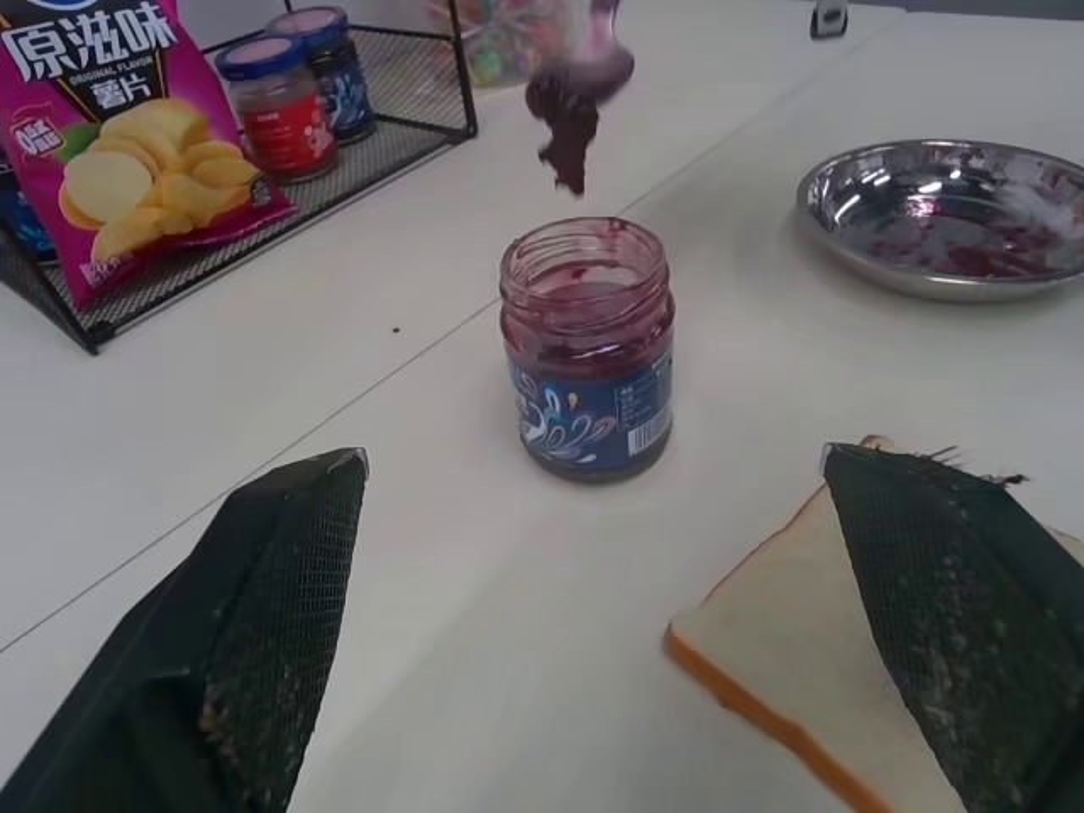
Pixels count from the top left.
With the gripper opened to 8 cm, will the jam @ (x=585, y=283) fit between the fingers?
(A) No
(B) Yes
B
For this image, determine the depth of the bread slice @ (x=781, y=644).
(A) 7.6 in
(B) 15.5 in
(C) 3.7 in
A
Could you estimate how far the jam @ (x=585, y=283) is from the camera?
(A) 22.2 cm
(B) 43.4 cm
A
